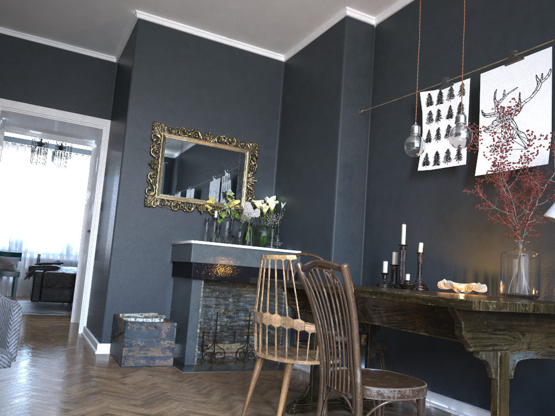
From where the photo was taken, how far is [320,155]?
4128mm

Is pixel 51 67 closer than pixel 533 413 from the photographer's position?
No

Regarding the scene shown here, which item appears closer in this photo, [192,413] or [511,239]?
[192,413]

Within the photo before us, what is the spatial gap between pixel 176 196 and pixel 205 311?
1.07 metres

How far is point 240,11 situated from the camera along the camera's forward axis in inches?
165

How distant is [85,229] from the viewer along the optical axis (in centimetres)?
591

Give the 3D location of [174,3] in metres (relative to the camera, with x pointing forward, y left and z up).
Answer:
(4.14, 0.89, 1.83)

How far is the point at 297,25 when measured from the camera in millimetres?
4343

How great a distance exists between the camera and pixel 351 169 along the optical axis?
3936mm

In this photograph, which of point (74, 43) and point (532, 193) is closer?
point (532, 193)

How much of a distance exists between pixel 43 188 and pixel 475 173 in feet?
27.2

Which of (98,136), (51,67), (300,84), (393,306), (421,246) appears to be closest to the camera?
(393,306)

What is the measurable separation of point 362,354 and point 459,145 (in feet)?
6.74

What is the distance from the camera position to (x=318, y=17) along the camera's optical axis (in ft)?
13.7

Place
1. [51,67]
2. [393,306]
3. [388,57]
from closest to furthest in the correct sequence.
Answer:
[393,306] < [388,57] < [51,67]

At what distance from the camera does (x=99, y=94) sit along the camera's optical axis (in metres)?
5.22

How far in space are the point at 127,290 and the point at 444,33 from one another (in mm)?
3214

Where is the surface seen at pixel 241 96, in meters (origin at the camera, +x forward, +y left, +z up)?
(4.75, 0.35, 1.18)

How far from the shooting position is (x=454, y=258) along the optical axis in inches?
121

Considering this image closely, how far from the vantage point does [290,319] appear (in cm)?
220

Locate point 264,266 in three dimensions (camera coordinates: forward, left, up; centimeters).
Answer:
(233, 6, -25)

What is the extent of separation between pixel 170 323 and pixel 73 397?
1.08 meters

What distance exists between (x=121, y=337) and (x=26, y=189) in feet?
21.1
